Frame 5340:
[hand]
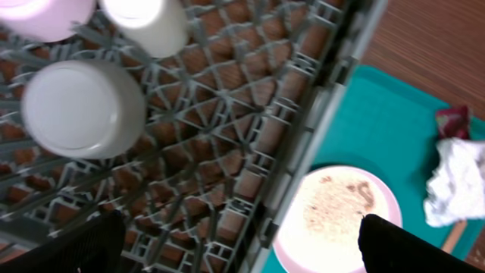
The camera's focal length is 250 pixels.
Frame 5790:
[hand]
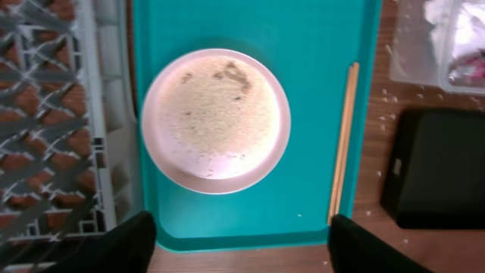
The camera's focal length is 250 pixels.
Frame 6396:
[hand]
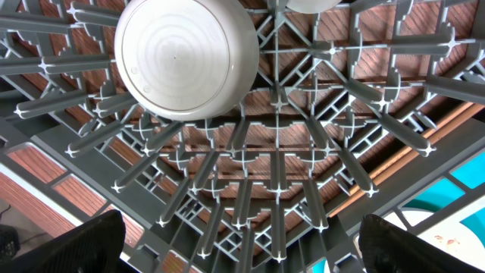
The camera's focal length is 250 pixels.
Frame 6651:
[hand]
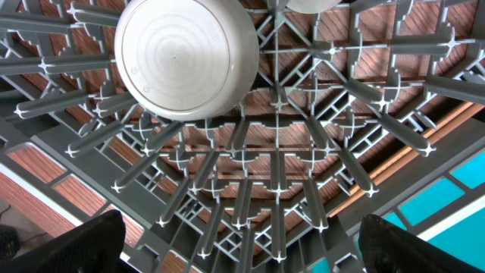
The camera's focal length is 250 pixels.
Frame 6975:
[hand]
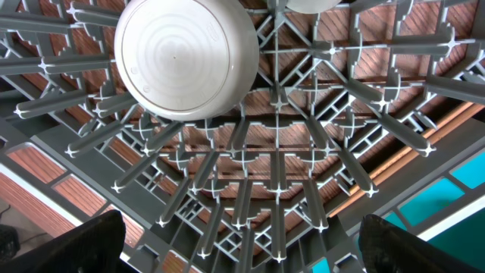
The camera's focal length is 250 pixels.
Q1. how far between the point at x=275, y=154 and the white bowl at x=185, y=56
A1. ~15.2 centimeters

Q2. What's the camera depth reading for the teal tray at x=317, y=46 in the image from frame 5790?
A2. 32.7 centimeters.

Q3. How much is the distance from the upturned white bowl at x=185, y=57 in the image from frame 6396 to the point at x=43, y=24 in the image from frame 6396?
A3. ~17.8 centimeters

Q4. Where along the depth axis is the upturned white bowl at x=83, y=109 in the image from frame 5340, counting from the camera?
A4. About 24.3 centimeters.

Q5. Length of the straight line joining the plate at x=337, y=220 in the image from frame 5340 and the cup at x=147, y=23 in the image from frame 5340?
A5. It comes to 34.6 centimeters.

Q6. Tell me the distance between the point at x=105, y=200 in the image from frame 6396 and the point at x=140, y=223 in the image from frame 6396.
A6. ~4.7 centimeters

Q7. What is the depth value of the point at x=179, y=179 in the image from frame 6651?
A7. That's 31.0 centimeters.

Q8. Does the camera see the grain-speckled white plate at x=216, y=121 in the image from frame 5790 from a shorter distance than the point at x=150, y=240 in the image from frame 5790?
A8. no

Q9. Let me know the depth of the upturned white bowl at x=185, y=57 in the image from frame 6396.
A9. The upturned white bowl at x=185, y=57 in the image from frame 6396 sits about 17.7 centimeters away.

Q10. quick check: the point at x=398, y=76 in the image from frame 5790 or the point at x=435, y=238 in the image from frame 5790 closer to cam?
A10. Closer: the point at x=398, y=76 in the image from frame 5790

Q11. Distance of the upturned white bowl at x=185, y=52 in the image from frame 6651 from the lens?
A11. Maybe 17.5 centimeters.

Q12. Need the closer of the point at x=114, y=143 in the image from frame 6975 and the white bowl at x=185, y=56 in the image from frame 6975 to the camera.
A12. The white bowl at x=185, y=56 in the image from frame 6975 is nearer the lens.

